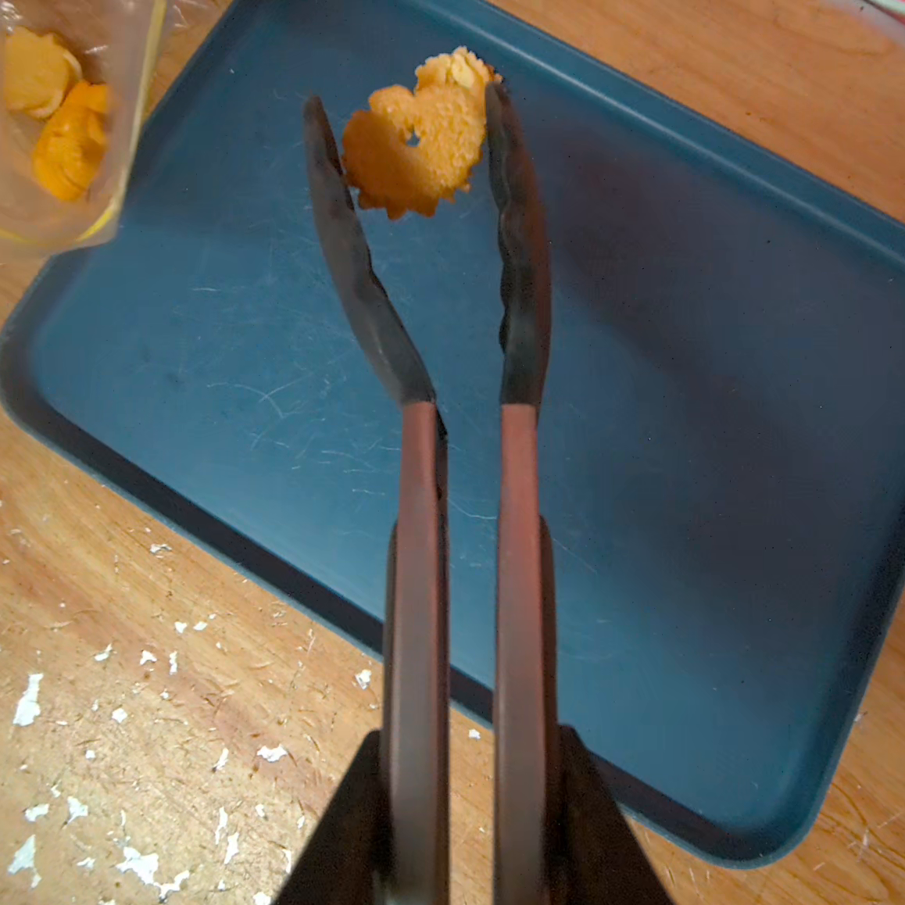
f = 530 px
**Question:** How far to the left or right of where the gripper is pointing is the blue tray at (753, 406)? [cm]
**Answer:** right by 12.7

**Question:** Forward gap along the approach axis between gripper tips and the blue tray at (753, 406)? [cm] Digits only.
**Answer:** 16.2

